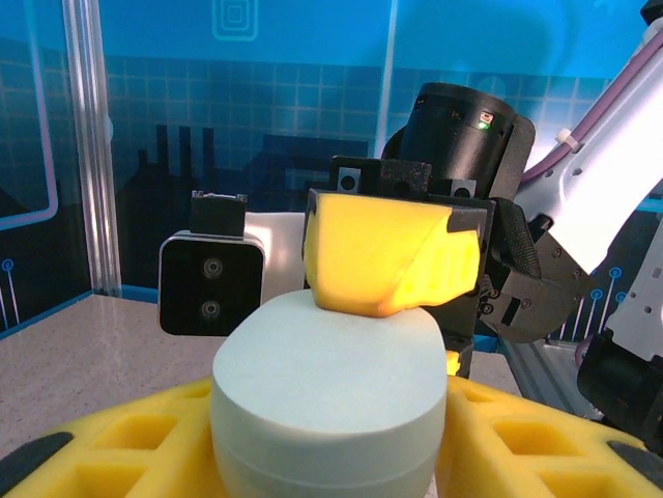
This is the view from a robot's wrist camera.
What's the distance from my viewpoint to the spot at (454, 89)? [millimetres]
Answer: 209 mm
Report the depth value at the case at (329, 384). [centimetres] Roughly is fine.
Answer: 6 cm
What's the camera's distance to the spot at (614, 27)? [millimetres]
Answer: 548 mm
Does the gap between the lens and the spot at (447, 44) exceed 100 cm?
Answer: no
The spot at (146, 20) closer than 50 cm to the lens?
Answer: no
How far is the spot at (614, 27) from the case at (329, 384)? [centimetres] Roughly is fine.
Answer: 70 cm
